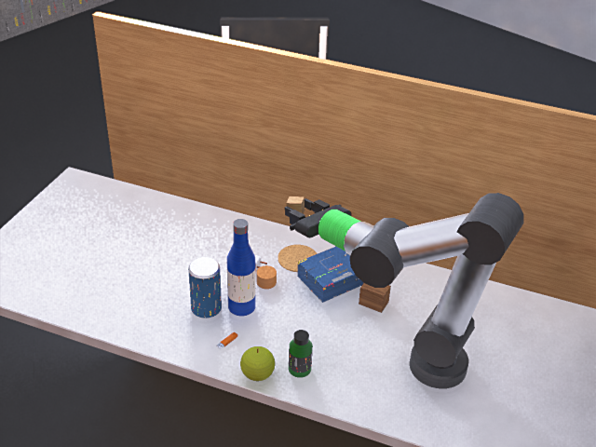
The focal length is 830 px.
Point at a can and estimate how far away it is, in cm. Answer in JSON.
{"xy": [205, 287], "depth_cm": 171.7}
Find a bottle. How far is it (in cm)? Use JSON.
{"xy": [241, 272], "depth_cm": 170.8}
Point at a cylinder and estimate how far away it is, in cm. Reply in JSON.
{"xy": [266, 277], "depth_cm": 184.1}
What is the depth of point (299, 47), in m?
3.254
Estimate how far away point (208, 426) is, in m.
2.708
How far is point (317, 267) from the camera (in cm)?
184.9
